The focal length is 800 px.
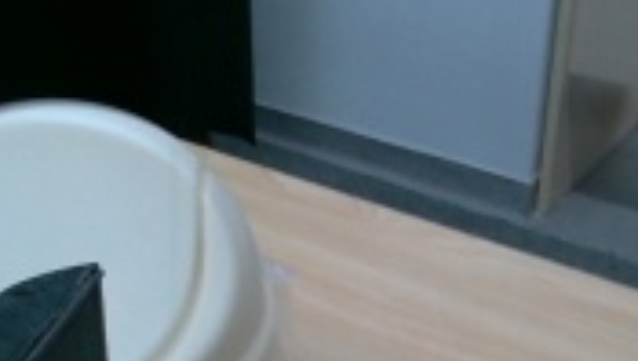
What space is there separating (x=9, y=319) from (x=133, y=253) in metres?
0.146

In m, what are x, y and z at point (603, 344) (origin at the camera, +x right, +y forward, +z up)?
(0.158, 0.431, -0.091)

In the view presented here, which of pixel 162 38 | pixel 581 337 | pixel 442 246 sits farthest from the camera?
pixel 162 38

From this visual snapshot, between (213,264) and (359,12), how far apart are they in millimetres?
1584

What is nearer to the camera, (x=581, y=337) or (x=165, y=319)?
(x=165, y=319)

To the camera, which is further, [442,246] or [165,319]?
[442,246]

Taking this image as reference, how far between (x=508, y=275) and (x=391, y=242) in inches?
3.24

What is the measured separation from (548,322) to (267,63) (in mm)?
1589

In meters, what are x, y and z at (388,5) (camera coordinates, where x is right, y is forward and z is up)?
(0.146, 1.708, 0.364)

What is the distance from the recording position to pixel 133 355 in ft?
0.693

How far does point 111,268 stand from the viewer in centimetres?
22.3

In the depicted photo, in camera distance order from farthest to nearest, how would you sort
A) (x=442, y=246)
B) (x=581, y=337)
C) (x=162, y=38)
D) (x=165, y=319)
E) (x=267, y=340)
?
(x=162, y=38) → (x=442, y=246) → (x=581, y=337) → (x=267, y=340) → (x=165, y=319)

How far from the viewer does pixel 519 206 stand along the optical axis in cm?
171.1

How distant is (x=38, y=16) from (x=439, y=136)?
856 mm

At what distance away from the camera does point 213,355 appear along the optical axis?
0.219 meters

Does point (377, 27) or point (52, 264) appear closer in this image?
point (52, 264)

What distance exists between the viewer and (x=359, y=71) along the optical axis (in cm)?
182.3

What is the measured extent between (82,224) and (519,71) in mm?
1468

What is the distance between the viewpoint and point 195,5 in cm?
162.3

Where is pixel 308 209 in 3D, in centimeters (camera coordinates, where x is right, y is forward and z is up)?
(-0.8, 57.6, -2.2)

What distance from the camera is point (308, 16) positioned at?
1.841 metres

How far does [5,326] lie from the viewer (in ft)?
0.257

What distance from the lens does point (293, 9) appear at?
1858 millimetres
